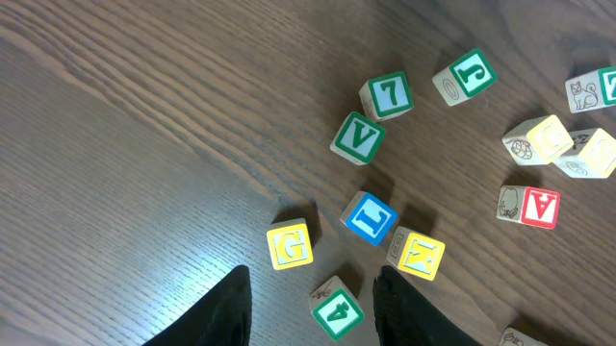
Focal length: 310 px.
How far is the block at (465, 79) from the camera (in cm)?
23.8
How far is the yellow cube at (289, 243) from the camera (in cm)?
22.2
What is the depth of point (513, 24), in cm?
27.3
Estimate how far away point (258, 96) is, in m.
0.26
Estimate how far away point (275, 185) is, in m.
0.26
